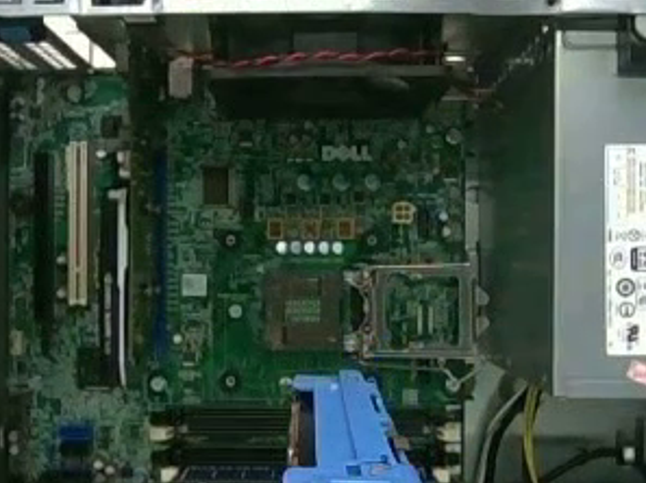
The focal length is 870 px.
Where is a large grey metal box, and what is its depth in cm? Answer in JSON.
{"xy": [625, 192], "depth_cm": 31.7}
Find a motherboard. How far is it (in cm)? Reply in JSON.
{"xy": [205, 255], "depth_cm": 46.1}
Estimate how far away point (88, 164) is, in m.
0.45
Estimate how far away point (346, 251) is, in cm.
45.9
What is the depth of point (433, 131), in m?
0.46
